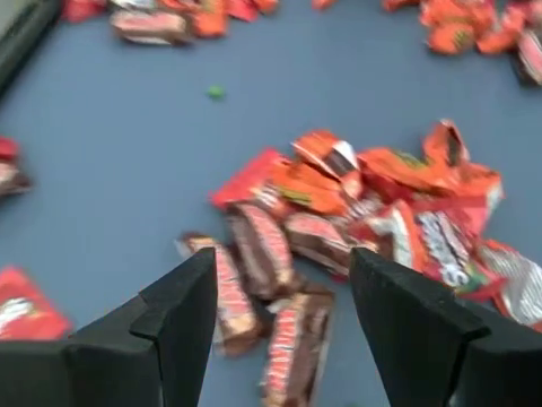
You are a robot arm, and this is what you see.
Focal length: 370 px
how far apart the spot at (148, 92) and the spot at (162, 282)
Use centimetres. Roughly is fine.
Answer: Somewhere around 35 centimetres.
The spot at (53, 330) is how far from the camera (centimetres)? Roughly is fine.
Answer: Looks like 25 centimetres.
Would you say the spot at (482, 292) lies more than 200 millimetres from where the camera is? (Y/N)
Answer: Y.
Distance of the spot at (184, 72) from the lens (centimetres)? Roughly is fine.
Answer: I'd estimate 40 centimetres.
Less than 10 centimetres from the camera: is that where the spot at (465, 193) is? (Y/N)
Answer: N.
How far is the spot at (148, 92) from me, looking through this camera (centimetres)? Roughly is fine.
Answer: It's 39 centimetres away.
